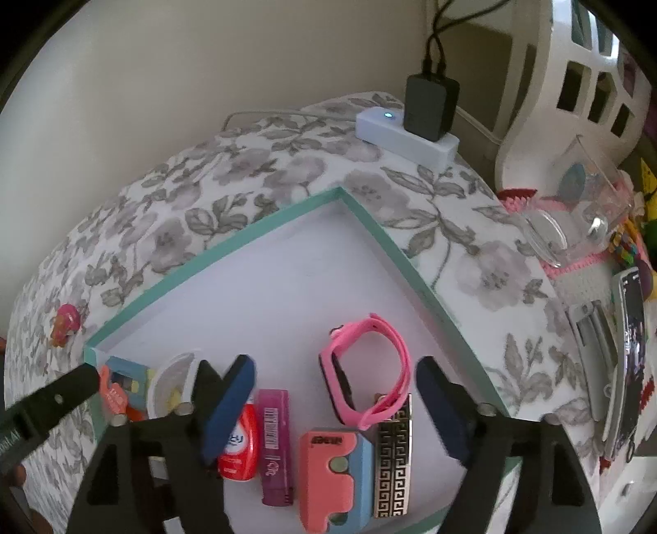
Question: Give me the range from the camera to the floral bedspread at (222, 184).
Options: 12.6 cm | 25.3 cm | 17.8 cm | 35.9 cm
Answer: 25.3 cm

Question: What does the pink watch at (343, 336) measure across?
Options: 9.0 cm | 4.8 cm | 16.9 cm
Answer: 4.8 cm

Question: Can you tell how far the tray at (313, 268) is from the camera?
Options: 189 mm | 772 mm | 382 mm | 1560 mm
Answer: 189 mm

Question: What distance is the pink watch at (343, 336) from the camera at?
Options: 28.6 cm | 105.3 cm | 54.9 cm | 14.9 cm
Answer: 14.9 cm

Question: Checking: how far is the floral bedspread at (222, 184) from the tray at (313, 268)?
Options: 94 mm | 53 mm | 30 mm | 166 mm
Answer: 166 mm

